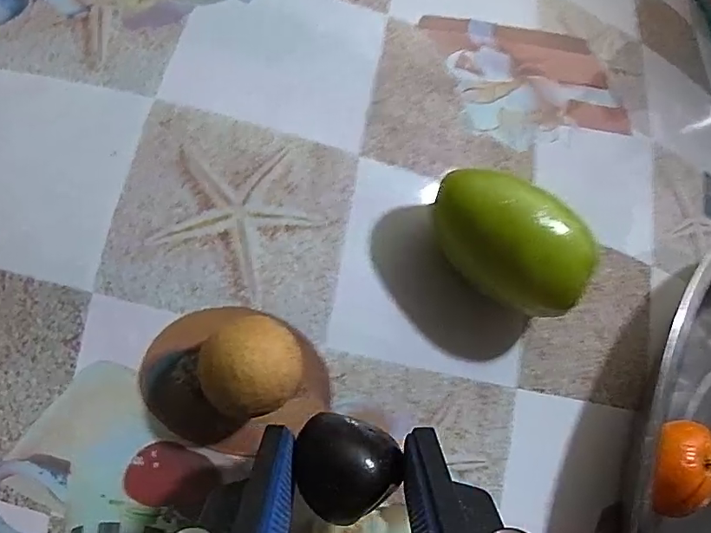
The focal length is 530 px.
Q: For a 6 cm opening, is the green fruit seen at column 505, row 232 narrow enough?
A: Yes
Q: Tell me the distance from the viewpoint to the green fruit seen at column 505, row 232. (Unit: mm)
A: 142
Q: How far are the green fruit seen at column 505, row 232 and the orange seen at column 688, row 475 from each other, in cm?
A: 11.5
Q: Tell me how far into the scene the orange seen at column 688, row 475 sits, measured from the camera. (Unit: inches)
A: 6.1
